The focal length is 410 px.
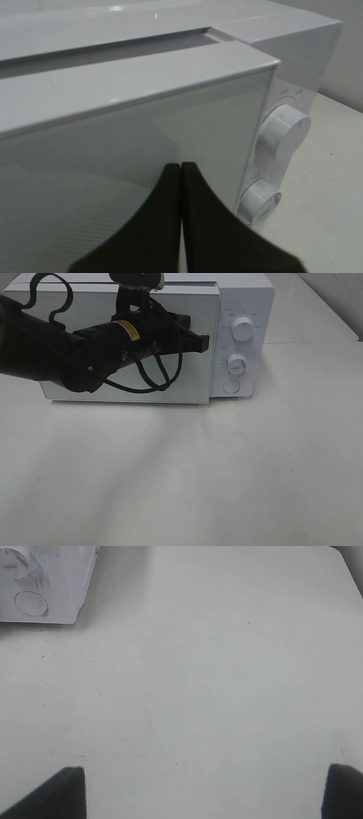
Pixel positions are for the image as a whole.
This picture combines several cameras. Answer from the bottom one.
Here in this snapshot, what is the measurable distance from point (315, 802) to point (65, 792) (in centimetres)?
32.2

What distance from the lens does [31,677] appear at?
1.576ft

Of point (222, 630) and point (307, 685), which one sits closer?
point (307, 685)

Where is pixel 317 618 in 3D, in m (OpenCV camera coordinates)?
(0.188, -0.089, 0.565)

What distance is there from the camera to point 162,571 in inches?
25.10

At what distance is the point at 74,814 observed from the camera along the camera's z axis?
10.8 centimetres

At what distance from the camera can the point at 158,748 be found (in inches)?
16.30

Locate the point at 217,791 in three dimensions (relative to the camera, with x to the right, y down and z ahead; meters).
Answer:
(0.033, 0.101, 0.381)

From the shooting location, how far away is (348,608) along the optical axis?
583 mm

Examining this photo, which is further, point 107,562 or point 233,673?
point 107,562

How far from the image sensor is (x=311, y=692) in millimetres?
469

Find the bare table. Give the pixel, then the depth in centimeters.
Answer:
(214, 654), 51.1 centimeters

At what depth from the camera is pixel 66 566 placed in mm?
473

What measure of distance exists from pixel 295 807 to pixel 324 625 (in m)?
0.28

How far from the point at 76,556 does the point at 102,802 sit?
29.8 cm

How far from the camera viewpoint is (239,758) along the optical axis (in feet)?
1.33

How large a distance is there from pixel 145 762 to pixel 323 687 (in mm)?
226

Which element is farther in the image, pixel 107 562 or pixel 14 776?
pixel 107 562
